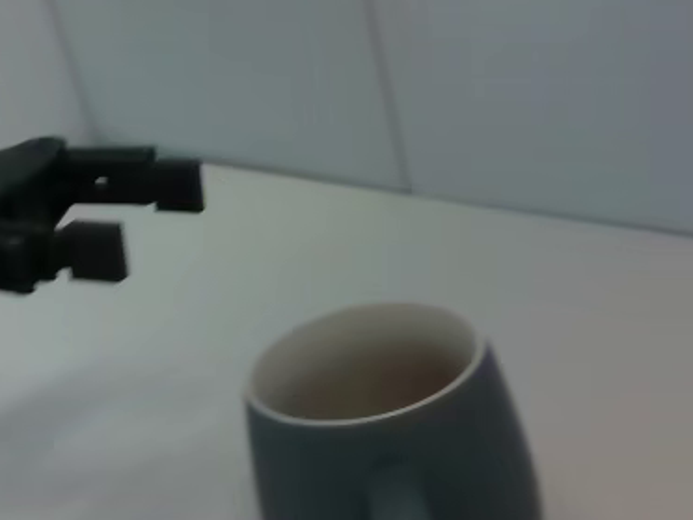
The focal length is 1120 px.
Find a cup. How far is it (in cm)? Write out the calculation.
Position in the image: (397, 494)
Edges: (262, 512), (529, 459)
Size in pixels = sqrt((529 - 262)**2 + (512 - 459)**2) = 272 px
Actual size ~ 8.7 cm
Depth = focal length * actual size / size in pixels = 1120 * 8.7 / 272 = 35.8 cm
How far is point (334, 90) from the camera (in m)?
0.730
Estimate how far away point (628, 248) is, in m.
0.577
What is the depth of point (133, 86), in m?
0.933
